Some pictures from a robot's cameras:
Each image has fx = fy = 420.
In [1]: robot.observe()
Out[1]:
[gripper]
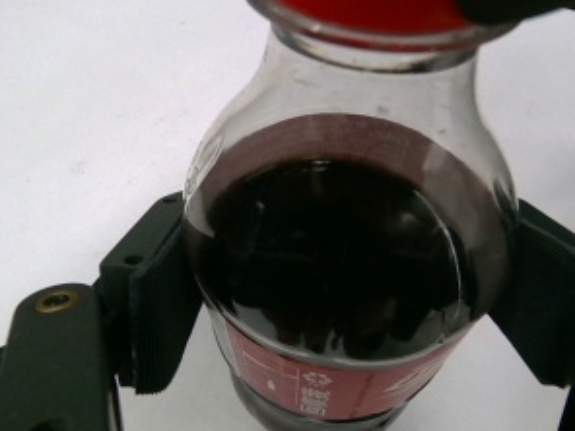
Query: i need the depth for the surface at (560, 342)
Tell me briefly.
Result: About 7.7 centimeters from the camera.
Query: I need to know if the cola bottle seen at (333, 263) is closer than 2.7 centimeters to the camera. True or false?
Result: False.
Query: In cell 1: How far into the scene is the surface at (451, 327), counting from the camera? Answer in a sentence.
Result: The surface at (451, 327) sits about 7.2 centimeters away.
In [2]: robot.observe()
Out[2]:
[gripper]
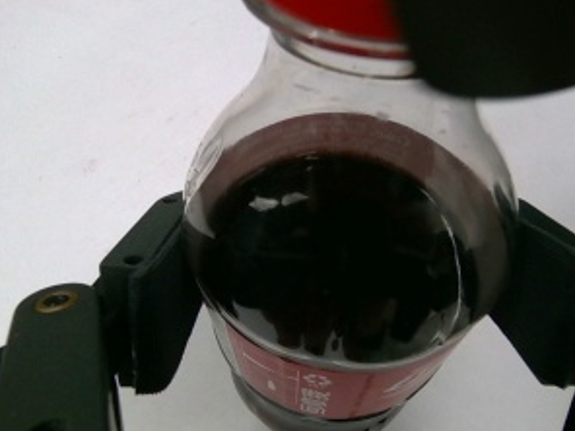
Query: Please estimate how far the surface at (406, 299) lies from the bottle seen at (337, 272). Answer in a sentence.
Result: My estimate is 1.2 centimeters.
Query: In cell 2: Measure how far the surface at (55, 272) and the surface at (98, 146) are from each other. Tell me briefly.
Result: Roughly 8.8 centimeters in a straight line.
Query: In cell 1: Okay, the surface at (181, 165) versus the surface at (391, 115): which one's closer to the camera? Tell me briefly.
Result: Looks like the surface at (391, 115).
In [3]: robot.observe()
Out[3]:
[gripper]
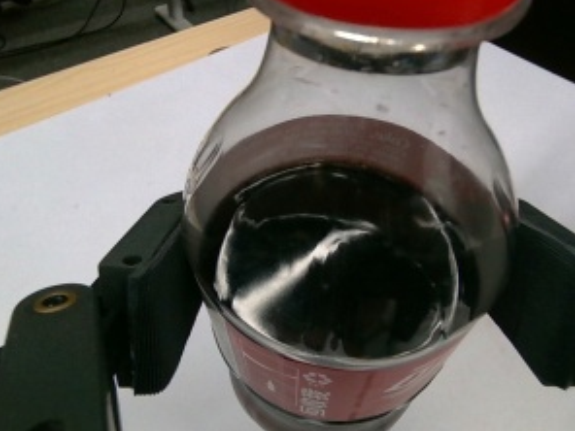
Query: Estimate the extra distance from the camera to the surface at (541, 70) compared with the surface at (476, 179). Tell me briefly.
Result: Approximately 38.4 centimeters.
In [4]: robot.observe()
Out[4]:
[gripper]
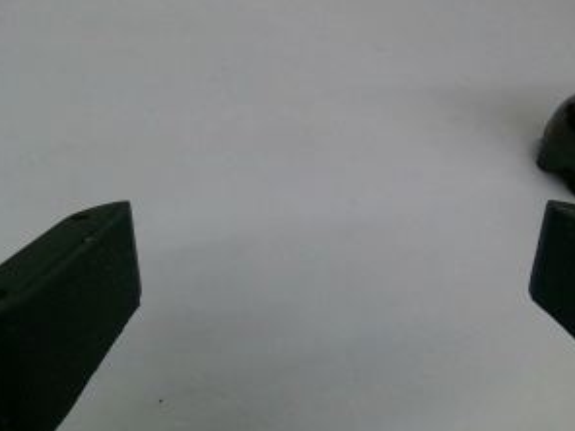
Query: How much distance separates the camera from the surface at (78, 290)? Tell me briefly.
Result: 7.4 centimeters.
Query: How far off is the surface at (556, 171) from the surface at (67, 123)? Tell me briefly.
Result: roughly 26.2 centimeters
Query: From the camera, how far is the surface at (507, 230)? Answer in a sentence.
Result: It's 21.1 centimeters away.
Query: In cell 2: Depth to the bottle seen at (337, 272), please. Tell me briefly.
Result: Looks like 6.5 centimeters.
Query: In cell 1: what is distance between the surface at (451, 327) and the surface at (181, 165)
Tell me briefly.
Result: About 21.3 centimeters apart.
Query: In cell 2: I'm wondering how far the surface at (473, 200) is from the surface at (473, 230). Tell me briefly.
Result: About 0.5 centimeters, straight-line.
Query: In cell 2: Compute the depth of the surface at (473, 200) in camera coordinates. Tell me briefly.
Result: Somewhere near 6.9 centimeters.
